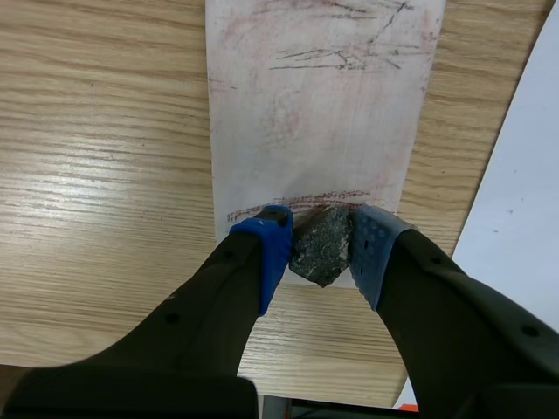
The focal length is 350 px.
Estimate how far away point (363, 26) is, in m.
0.087
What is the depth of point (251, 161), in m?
0.106
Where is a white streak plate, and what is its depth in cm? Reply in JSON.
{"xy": [306, 131], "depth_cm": 10.1}
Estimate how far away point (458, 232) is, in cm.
12.9
